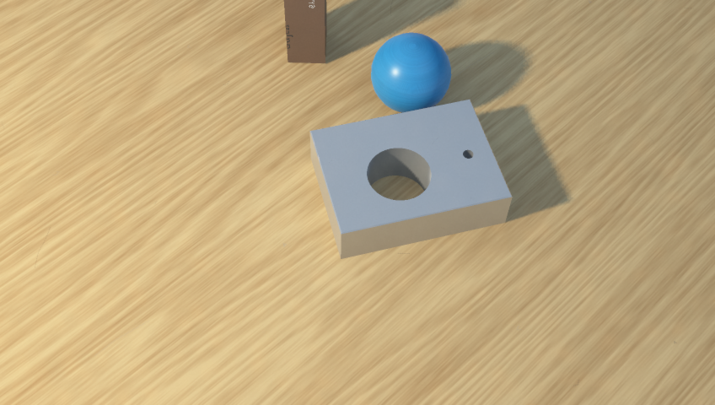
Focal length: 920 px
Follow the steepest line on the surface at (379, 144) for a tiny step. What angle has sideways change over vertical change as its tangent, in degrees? 90 deg
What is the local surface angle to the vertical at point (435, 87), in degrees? 20 deg
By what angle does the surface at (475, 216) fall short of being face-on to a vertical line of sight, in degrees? 90 deg
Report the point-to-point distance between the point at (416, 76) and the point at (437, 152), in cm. 4 cm
